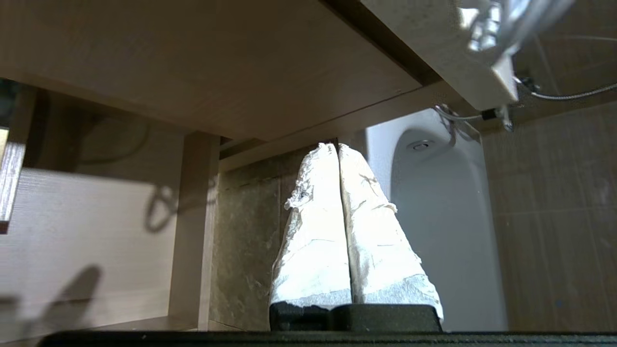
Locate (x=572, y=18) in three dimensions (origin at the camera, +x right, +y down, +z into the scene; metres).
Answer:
(0.520, -0.308, 0.610)

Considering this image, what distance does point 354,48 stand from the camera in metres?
0.267

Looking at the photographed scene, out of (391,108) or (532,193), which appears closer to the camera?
(391,108)

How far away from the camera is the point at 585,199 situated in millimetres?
932

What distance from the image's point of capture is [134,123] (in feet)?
2.009

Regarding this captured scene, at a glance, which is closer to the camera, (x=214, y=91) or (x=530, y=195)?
(x=214, y=91)

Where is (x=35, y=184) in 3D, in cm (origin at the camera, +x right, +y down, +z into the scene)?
(-43.5, 1.7, 48.8)

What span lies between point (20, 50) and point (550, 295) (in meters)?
1.292

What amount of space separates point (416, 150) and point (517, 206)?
1.540 ft

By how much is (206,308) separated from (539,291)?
1001mm

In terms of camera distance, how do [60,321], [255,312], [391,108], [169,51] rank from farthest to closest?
[255,312], [60,321], [391,108], [169,51]

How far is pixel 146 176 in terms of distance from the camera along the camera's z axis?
612mm

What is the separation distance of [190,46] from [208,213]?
36.3 cm

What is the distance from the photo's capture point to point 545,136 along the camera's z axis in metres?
1.033

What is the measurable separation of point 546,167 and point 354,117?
0.937m

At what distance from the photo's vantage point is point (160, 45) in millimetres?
272

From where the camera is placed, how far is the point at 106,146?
0.570m

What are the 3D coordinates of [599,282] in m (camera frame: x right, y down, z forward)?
(0.822, 0.309, 0.876)

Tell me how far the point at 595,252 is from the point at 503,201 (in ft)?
0.901

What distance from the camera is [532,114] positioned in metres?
1.036

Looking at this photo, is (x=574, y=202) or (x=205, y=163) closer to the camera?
(x=205, y=163)

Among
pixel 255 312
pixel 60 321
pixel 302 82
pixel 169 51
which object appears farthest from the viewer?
pixel 255 312

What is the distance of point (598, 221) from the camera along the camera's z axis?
2.962 feet
